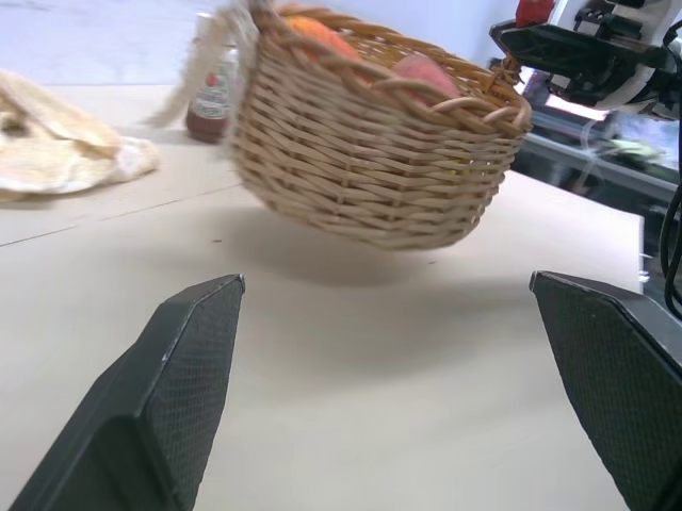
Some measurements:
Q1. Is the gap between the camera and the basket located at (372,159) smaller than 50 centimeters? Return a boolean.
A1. true

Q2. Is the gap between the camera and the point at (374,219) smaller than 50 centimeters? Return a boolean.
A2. true

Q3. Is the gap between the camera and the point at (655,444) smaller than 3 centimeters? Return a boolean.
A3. false

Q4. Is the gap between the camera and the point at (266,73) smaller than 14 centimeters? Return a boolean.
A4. false

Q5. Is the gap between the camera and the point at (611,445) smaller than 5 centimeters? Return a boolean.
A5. false

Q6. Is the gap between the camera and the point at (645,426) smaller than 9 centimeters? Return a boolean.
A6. true

